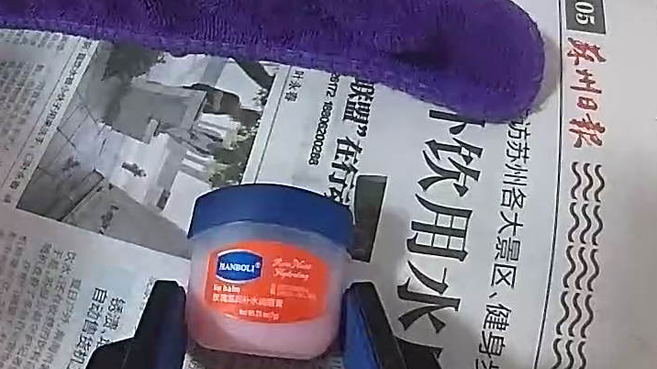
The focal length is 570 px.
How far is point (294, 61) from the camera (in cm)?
15.6
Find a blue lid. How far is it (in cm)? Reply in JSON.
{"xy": [310, 211], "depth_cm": 11.7}
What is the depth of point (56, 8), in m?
0.164
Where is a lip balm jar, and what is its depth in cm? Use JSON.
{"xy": [270, 249], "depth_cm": 11.2}
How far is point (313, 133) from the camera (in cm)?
14.7
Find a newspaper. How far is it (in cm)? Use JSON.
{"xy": [35, 170], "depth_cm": 15.3}
